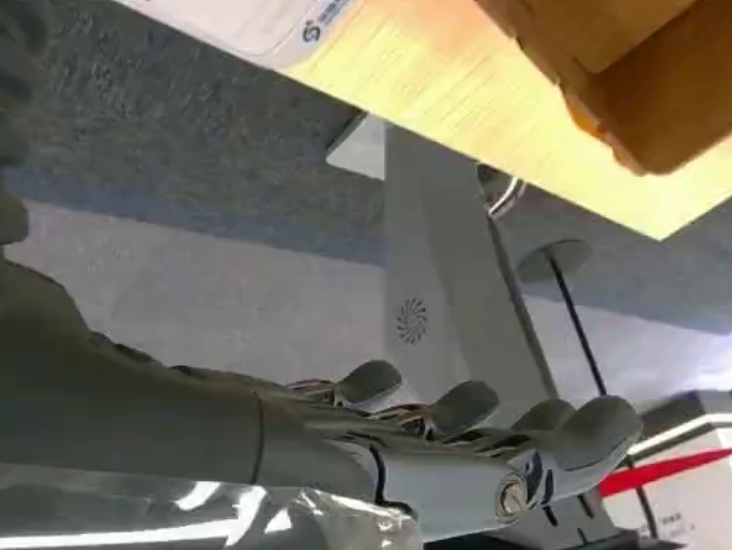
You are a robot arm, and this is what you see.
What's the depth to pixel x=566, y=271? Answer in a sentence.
In camera coordinates, pixel x=566, y=271 has a depth of 230.1cm.
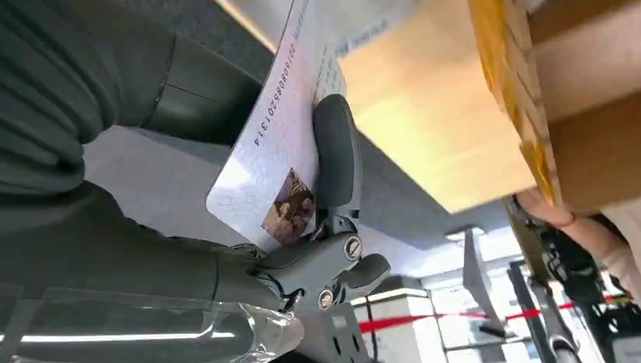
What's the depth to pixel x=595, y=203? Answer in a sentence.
In camera coordinates, pixel x=595, y=203 has a depth of 19.3cm.
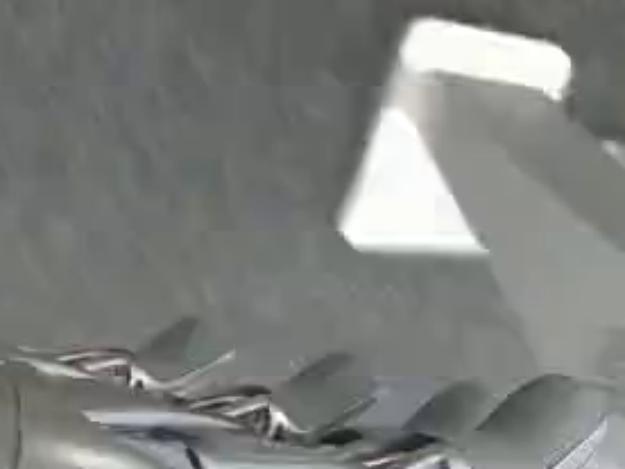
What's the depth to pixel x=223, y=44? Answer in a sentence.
In camera coordinates, pixel x=223, y=44 has a depth of 119.1cm.
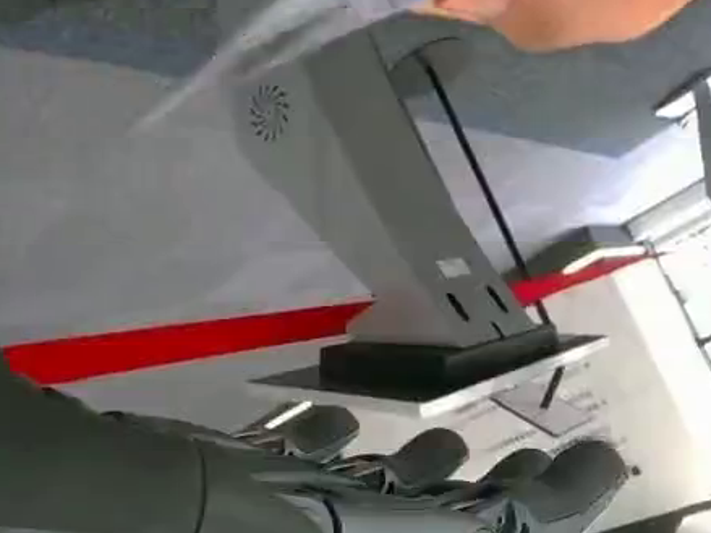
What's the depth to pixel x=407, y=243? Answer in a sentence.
In camera coordinates, pixel x=407, y=243 has a depth of 96.0cm.
